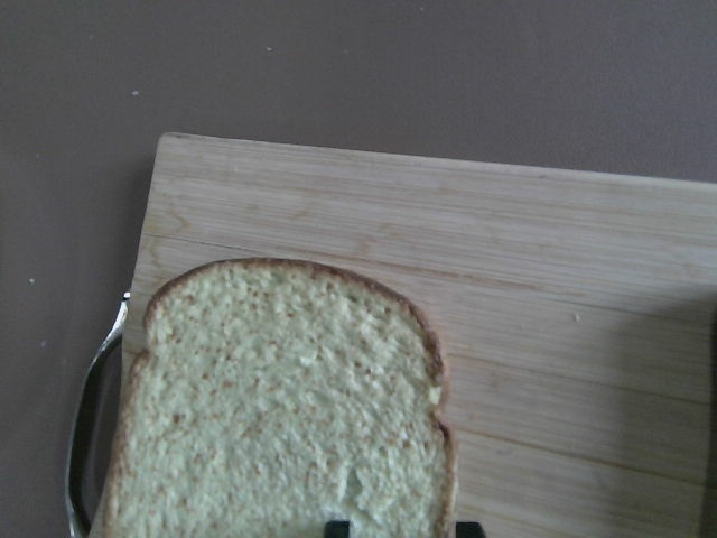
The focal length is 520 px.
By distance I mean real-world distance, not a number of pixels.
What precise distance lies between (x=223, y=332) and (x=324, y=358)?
3.6 centimetres

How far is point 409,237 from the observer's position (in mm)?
177

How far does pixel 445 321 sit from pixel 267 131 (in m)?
0.107

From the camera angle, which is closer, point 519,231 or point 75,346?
point 519,231

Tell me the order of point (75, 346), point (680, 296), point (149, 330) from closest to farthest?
point (680, 296) < point (149, 330) < point (75, 346)

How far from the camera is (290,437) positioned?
161 millimetres

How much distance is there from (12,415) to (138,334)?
0.284 feet

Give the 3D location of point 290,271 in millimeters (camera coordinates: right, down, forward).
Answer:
(-22, 1, 166)

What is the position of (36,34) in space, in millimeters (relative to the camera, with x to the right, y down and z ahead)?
(-156, -113, 249)

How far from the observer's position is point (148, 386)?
174mm

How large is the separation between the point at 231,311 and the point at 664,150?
154 millimetres

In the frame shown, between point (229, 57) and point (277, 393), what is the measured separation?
0.144 metres

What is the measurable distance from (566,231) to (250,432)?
119mm

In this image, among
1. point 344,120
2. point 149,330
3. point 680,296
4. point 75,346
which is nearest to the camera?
point 680,296

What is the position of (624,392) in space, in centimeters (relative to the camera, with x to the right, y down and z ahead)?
(8.0, 3.8, 15.7)

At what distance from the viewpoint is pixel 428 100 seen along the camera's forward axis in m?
0.196

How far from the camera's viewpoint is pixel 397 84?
200mm

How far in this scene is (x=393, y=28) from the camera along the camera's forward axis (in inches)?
8.00

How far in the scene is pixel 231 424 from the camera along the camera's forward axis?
0.544 feet

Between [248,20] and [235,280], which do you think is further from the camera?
[248,20]

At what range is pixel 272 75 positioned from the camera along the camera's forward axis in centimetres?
21.4

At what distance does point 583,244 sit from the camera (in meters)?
0.164

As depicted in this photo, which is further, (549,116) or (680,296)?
(549,116)
